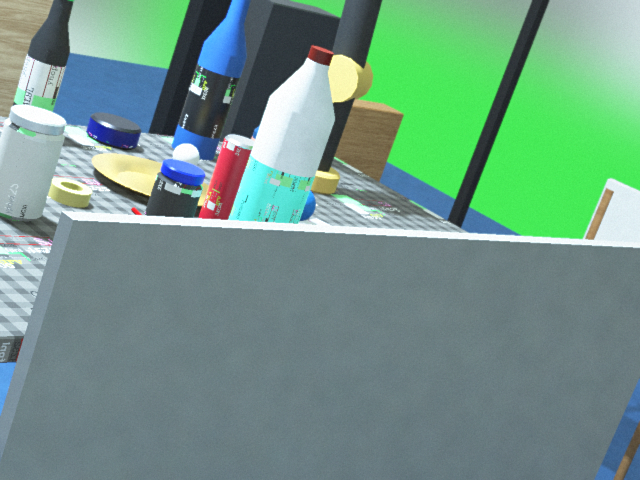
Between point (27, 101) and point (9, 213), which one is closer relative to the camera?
point (9, 213)

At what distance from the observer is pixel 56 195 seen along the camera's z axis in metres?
1.73

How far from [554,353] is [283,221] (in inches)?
19.64

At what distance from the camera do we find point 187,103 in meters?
2.20

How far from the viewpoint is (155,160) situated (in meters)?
2.10

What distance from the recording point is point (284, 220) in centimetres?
166.6

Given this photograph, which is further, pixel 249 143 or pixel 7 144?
pixel 249 143

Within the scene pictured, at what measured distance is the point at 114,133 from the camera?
6.821ft

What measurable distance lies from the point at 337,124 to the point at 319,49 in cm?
61.7

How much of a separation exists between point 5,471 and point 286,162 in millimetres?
562

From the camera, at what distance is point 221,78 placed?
7.119 feet

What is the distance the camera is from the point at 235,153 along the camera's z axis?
181.2 centimetres

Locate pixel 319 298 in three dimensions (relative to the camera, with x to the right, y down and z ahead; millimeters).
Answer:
(-1, 66, 1476)

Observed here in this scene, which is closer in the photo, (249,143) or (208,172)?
(249,143)

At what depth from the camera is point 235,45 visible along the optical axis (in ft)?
7.10

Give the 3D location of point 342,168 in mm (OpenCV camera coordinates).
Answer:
(44, -139, 2523)

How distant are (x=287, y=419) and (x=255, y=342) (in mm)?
145
